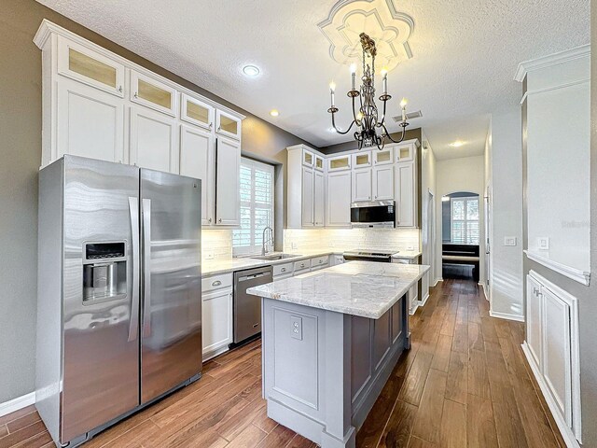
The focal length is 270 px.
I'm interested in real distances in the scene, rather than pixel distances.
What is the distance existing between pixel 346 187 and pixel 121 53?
12.3 ft

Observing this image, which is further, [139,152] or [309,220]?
[309,220]

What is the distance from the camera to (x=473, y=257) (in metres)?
7.68

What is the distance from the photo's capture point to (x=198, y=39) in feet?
7.98

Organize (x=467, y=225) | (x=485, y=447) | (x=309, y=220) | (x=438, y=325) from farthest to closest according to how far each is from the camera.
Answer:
(x=467, y=225), (x=309, y=220), (x=438, y=325), (x=485, y=447)

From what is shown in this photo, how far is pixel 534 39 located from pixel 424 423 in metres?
3.34

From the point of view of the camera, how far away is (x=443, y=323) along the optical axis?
12.3 feet

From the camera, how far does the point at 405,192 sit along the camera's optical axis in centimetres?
448

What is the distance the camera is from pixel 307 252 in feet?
16.4

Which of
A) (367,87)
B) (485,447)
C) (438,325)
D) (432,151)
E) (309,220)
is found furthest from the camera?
(432,151)

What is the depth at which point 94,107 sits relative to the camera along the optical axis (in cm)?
212

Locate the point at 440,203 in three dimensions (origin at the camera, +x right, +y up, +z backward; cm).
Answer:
(361, 51, -680)

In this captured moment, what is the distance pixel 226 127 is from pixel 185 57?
2.64ft

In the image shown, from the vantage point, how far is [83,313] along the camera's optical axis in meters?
1.65

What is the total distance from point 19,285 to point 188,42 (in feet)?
7.92

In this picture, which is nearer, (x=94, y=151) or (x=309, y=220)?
(x=94, y=151)

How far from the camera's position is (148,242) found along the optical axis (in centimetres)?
196

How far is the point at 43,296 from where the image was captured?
1.90 meters

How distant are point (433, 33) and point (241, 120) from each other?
2233mm

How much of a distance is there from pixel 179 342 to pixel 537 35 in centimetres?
406

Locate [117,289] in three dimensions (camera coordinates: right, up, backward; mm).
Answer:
(-1240, -449, -1831)

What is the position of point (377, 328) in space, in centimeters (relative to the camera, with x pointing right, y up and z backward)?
(64, -84, -216)

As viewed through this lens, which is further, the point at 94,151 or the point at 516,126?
the point at 516,126
